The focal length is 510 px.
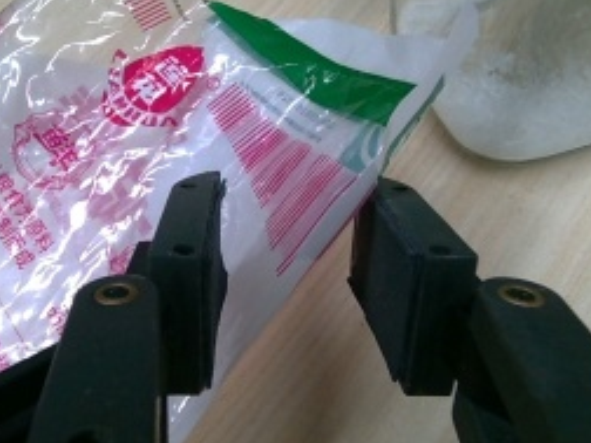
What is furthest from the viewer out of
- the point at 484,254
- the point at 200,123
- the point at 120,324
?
the point at 484,254

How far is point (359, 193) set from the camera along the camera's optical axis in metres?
0.100

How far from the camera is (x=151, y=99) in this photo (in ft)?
0.402

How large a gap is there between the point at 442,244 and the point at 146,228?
0.059 m

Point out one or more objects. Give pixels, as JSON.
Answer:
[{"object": "clear plastic bag", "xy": [50, 158]}, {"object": "glass jar", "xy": [580, 66]}]

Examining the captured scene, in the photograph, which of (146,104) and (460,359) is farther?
(146,104)

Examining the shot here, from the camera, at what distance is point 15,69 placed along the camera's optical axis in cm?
11.9

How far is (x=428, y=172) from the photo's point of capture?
146 mm

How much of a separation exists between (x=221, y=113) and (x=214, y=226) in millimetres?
33

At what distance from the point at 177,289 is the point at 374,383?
0.065 meters

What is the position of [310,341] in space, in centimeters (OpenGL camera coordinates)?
(0.4, -3.0, -12.8)

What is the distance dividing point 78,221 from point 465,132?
0.103 m

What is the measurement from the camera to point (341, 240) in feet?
0.462

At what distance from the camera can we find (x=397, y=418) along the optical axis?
118 millimetres

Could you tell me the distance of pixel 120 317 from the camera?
6.6 centimetres

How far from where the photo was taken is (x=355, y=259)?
0.352ft

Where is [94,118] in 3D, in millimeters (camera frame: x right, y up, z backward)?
(-50, 25, -122)

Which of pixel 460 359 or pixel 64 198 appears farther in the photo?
pixel 64 198
